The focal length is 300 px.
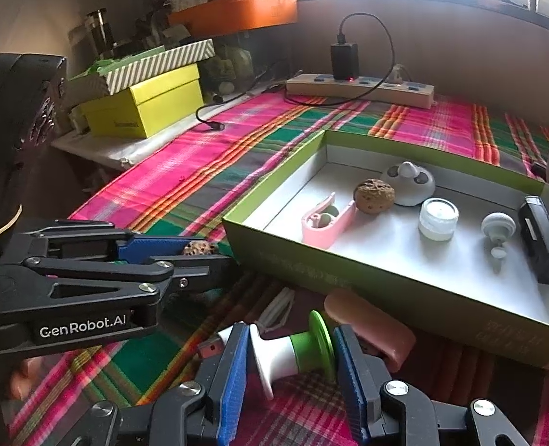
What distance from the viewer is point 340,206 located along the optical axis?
22.2 cm

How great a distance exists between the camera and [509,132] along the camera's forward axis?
323 mm

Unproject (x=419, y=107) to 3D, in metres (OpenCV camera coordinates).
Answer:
(0.219, -0.185, 0.396)

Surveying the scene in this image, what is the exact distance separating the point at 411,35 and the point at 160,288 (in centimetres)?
60.9

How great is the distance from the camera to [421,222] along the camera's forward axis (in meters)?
0.185

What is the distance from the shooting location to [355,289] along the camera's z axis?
0.467 feet

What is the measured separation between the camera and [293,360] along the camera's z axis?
0.108m

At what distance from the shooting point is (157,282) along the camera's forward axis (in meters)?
0.117

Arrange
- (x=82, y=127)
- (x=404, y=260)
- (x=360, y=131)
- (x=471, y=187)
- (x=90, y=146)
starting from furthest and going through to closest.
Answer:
(x=82, y=127)
(x=90, y=146)
(x=360, y=131)
(x=471, y=187)
(x=404, y=260)

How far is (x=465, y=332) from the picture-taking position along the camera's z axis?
0.115m

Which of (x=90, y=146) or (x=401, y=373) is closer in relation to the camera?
(x=401, y=373)

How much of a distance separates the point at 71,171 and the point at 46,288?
1.061 metres

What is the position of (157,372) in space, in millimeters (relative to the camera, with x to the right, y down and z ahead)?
(-66, 80, 140)

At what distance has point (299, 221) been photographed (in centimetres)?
21.5

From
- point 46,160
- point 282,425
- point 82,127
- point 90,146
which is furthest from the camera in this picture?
point 46,160

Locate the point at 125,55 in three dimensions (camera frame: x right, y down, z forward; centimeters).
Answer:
(-48.5, -56.1, 76.8)

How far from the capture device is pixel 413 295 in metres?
0.123

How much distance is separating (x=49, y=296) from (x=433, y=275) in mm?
191

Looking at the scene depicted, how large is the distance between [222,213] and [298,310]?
117 mm

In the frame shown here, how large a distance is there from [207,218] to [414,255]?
0.160m

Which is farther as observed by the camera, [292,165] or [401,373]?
[292,165]

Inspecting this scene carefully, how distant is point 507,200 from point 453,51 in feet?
1.339

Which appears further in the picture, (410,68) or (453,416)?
(410,68)
